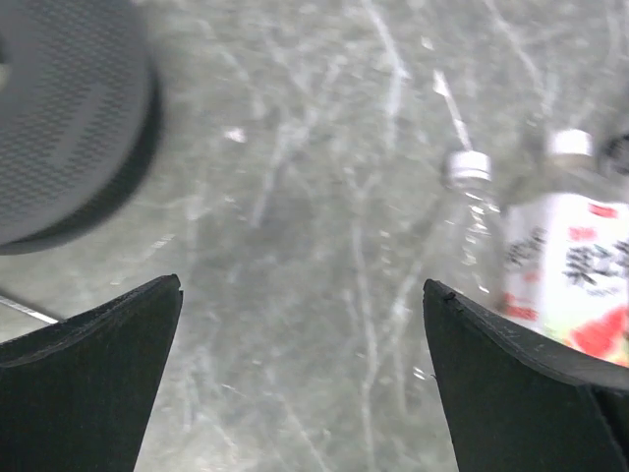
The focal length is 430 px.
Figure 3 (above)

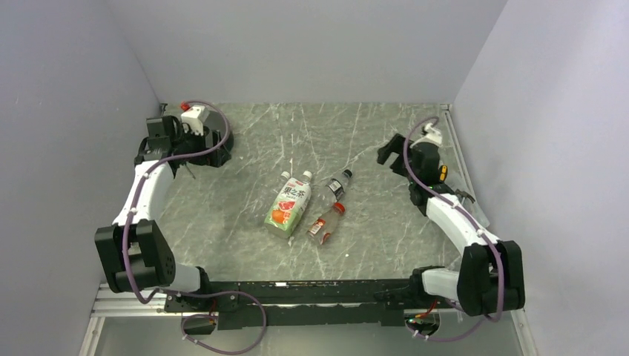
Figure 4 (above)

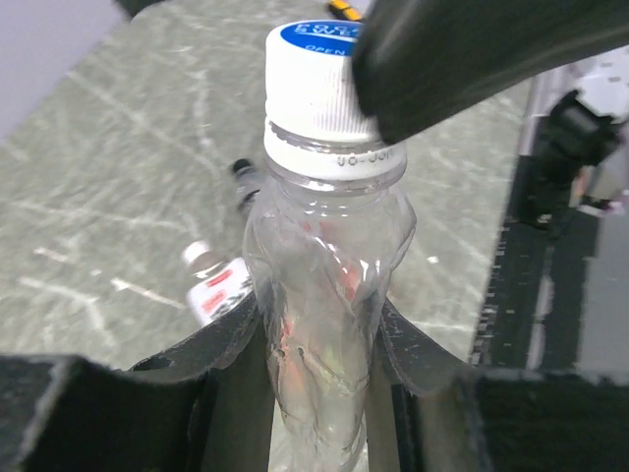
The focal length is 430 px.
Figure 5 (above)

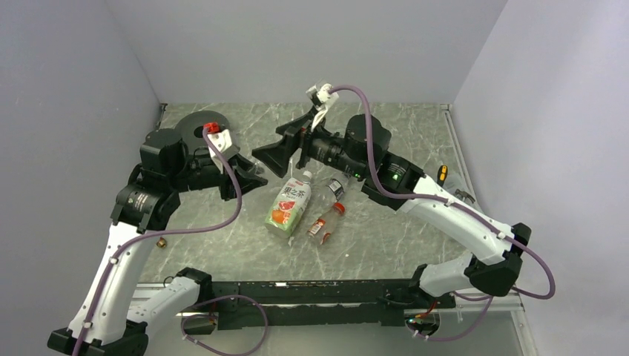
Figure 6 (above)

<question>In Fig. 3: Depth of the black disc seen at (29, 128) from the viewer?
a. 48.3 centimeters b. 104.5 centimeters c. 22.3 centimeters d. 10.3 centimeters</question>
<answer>c.</answer>
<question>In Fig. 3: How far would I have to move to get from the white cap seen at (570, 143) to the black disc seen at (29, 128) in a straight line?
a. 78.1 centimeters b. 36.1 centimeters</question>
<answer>b.</answer>
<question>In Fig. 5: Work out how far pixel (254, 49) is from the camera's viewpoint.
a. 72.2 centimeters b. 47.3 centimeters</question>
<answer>a.</answer>
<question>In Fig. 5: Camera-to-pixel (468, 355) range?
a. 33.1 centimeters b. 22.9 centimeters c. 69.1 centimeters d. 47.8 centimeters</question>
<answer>d.</answer>
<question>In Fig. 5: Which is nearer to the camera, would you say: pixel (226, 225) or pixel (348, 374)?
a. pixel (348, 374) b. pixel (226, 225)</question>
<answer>a.</answer>
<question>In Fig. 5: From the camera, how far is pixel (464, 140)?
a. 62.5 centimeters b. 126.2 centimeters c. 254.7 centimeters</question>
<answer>a.</answer>
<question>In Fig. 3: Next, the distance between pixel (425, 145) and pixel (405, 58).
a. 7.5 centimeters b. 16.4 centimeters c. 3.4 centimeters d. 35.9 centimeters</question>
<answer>a.</answer>
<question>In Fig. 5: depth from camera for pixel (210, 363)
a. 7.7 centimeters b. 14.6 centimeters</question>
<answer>a.</answer>
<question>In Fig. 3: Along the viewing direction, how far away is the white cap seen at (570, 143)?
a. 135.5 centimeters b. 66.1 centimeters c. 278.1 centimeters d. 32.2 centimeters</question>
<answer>d.</answer>
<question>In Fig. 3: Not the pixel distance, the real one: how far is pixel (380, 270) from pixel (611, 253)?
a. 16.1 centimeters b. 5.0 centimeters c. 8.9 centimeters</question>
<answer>a.</answer>
